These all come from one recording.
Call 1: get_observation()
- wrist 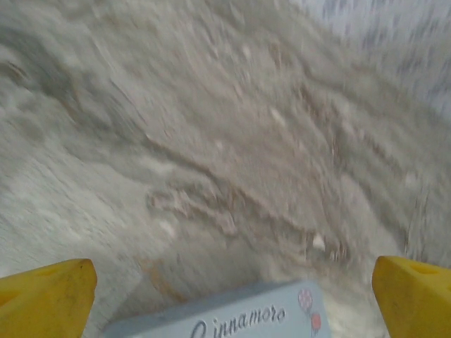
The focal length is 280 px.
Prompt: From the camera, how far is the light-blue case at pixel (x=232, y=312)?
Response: 19.6 cm.

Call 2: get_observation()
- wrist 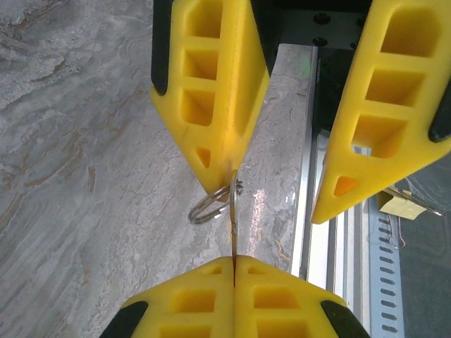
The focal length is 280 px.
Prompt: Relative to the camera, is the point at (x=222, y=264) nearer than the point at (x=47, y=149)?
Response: Yes.

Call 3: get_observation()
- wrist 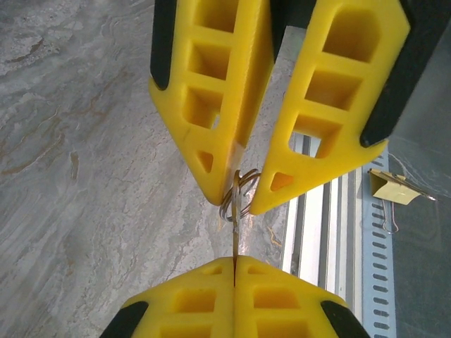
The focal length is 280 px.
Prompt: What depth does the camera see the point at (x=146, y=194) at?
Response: 23.8 cm.

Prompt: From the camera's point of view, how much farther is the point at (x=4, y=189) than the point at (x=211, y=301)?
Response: 13.8 cm.

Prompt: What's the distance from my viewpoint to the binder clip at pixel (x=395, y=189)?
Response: 30.1 cm.

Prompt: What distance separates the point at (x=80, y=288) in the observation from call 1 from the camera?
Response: 8.6 cm.

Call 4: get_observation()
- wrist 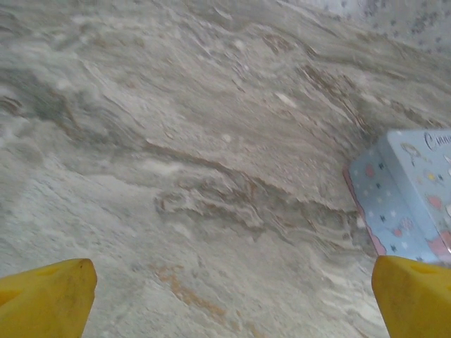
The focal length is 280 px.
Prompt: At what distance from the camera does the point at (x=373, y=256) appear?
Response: 28.7 cm.

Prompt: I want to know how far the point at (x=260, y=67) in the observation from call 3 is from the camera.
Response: 8.5 cm.

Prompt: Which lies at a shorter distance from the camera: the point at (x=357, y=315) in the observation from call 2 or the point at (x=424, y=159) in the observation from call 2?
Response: The point at (x=424, y=159) in the observation from call 2.

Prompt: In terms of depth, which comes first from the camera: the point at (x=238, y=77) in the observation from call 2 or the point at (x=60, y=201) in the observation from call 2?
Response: The point at (x=238, y=77) in the observation from call 2.

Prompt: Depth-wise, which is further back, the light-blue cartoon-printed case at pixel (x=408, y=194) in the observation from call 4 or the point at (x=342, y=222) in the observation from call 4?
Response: The point at (x=342, y=222) in the observation from call 4.

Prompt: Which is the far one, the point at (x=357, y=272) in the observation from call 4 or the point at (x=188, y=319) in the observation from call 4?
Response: The point at (x=357, y=272) in the observation from call 4.

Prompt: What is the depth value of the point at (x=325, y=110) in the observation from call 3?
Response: 6.5 cm.

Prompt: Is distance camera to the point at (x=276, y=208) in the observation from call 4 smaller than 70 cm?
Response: Yes.

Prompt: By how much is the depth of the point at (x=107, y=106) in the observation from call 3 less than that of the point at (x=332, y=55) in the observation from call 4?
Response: 20.0 cm.

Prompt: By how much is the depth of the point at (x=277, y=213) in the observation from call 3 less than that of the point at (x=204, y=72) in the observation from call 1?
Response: 8.6 cm.

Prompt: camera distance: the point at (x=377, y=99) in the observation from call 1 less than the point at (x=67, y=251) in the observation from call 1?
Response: No.

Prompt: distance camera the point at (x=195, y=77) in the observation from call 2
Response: 8.5 cm.

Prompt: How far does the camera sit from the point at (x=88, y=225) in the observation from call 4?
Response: 22.3 cm.

